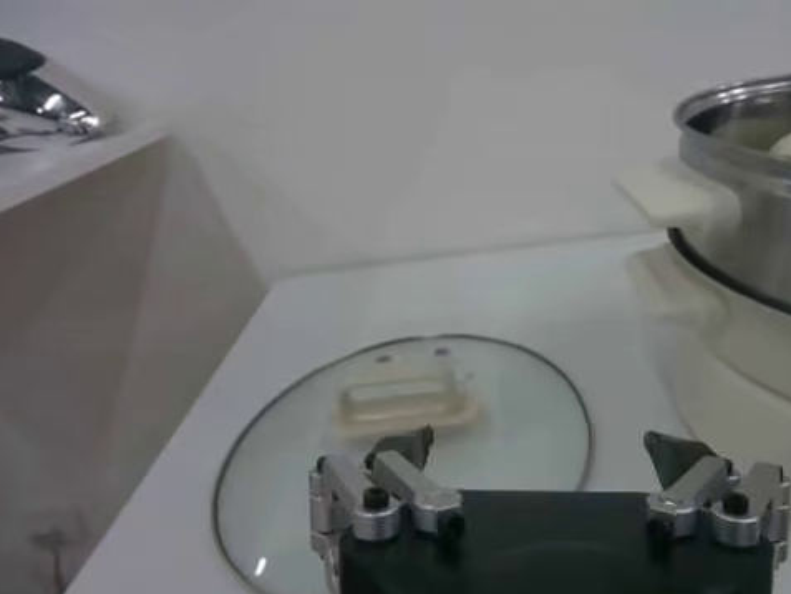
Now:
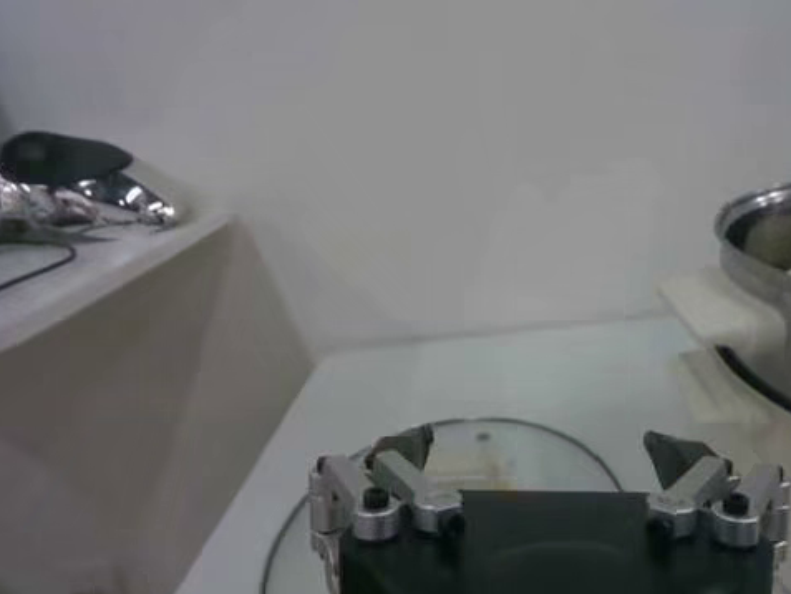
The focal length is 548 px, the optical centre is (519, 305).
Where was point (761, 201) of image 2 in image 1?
[724, 97]
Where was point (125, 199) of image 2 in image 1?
[43, 107]
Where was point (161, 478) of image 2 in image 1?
[112, 414]
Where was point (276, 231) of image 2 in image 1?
[217, 147]
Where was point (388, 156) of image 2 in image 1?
[336, 64]
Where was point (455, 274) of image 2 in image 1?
[411, 194]
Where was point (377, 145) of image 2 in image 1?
[322, 51]
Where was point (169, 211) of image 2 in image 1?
[94, 121]
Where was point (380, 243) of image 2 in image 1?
[331, 160]
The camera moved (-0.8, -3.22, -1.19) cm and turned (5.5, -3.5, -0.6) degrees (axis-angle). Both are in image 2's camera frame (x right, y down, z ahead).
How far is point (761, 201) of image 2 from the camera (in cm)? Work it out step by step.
Same point in image 1: (724, 97)
Lens distortion: small
With the camera's turn undone = (724, 97) rotated by (-5.5, 3.5, 0.6) degrees = (758, 153)
Shift in y = 153 - 201 = -48 px
Pixels from centre = 153 - 305 = -152 px
Depth = (focal length × move down - pixels from centre × move ahead) / shift = (548 × (-3.22) - (-152) × (-1.19)) / (-48) = (-1764.56 - 180.88) / (-48) = -1945.44 / (-48) = 40.5 cm
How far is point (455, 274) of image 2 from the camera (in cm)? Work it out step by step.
Same point in image 1: (411, 194)
Lens distortion: small
With the camera's turn undone = (411, 194) rotated by (-5.5, 3.5, 0.6) degrees = (448, 248)
Shift in y = 248 - 274 = -26 px
Pixels from centre = 248 - 305 = -57 px
Depth = (focal length × move down - pixels from centre × move ahead) / shift = (548 × (-3.22) - (-57) × (-1.19)) / (-26) = (-1764.56 - 67.83) / (-26) = -1832.39 / (-26) = 70.5 cm
